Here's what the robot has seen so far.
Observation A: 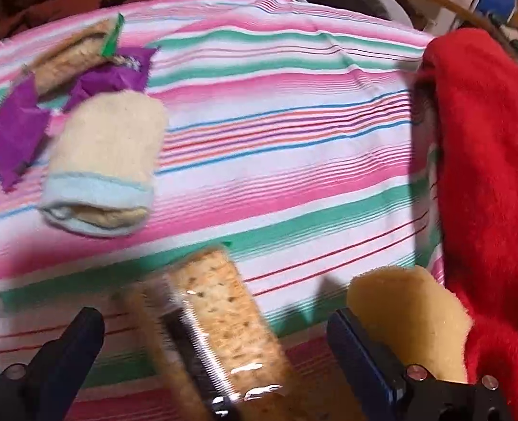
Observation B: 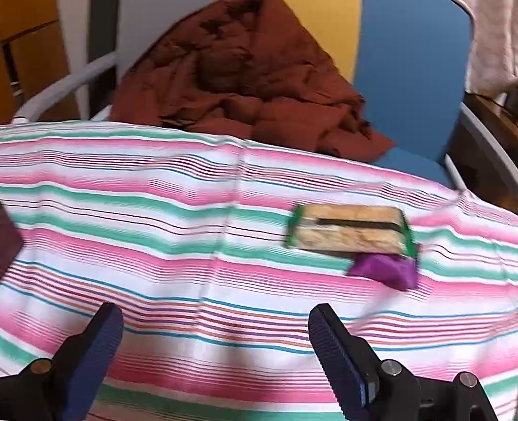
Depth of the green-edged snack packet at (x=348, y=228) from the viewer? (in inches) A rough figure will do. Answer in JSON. {"answer_in": 9}
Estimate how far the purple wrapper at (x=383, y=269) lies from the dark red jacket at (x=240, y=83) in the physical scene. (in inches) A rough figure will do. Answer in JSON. {"answer_in": 25}
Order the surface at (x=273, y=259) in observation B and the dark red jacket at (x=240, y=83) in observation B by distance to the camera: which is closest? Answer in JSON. {"answer": "surface at (x=273, y=259) in observation B"}
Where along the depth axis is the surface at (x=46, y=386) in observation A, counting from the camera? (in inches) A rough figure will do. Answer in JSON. {"answer_in": 2}
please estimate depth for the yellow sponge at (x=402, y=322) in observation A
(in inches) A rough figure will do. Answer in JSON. {"answer_in": 4}
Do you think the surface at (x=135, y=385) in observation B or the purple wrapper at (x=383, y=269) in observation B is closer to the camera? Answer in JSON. {"answer": "surface at (x=135, y=385) in observation B"}
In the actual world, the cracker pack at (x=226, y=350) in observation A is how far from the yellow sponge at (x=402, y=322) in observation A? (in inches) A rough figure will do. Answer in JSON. {"answer_in": 3}
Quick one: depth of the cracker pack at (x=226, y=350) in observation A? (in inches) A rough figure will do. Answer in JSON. {"answer_in": 4}
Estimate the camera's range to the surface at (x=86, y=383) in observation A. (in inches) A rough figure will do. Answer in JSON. {"answer_in": 4}
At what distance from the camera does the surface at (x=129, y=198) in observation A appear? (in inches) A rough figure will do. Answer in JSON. {"answer_in": 4}
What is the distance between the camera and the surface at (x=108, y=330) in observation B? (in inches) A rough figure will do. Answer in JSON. {"answer_in": 3}
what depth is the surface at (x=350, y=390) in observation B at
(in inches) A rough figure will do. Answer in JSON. {"answer_in": 3}
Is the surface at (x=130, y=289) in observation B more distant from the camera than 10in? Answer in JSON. {"answer": false}
